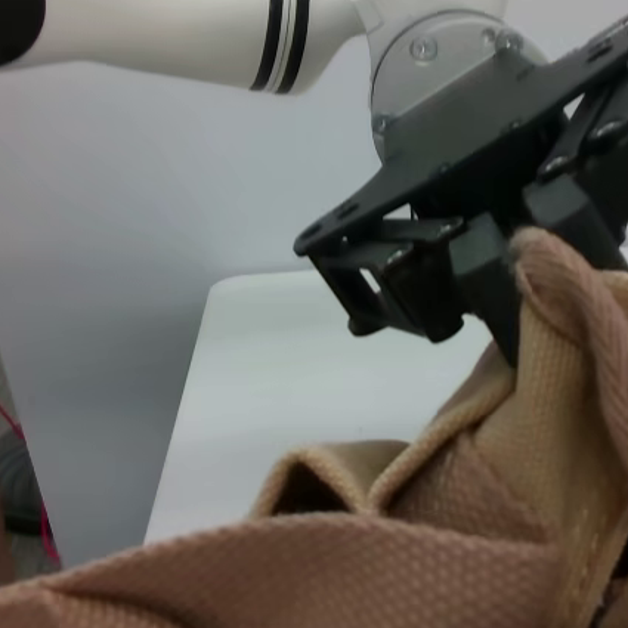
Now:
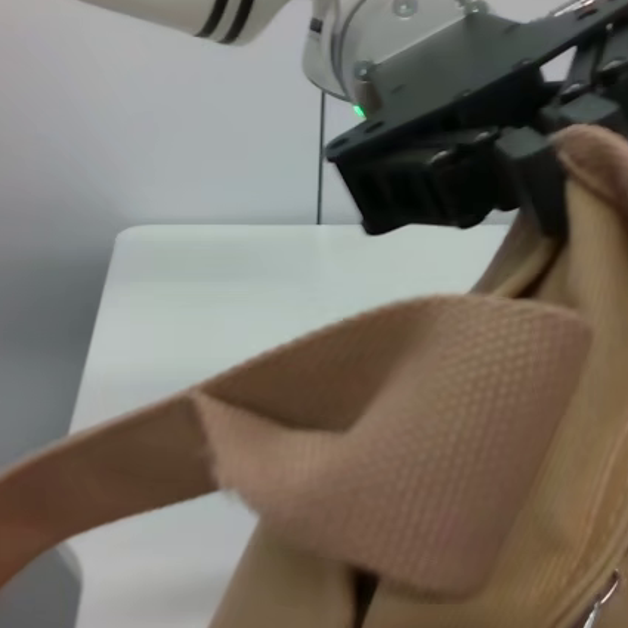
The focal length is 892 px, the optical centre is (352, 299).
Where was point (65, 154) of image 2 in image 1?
[153, 212]
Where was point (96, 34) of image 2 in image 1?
[174, 92]
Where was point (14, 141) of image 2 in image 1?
[103, 204]
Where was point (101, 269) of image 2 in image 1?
[196, 323]
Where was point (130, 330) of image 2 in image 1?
[218, 390]
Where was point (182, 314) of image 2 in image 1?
[270, 369]
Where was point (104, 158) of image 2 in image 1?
[190, 214]
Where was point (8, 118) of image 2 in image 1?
[96, 182]
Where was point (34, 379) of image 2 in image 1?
[140, 435]
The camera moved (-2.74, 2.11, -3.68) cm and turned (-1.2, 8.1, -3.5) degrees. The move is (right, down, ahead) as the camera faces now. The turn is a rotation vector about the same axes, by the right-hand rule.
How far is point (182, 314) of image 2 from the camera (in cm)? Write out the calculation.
Match in image 1: (270, 369)
Lens distortion: small
Without the rotation = (270, 369) rotated by (1.2, -8.1, 3.5) degrees = (137, 342)
Disparity in x = 137 − 182 = -45 px
Pixels from centre = 137 − 352 = -215 px
Depth = (focal length × move right − pixels from centre × move ahead) / disparity = (892 × (-2.74) − (-215) × (-3.68)) / (-45) = (-2444.08 − 791.2) / (-45) = -3235.28 / (-45) = 71.9 cm
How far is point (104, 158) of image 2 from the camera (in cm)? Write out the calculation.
Match in image 1: (190, 214)
Lens distortion: small
Without the rotation = (190, 214) rotated by (1.2, -8.1, 3.5) degrees = (61, 178)
Disparity in x = 61 − 104 = -43 px
Pixels from centre = 61 − 352 = -291 px
Depth = (focal length × move right − pixels from centre × move ahead) / disparity = (892 × (-2.74) − (-291) × (-3.68)) / (-43) = (-2444.08 − 1070.88) / (-43) = -3514.96 / (-43) = 81.7 cm
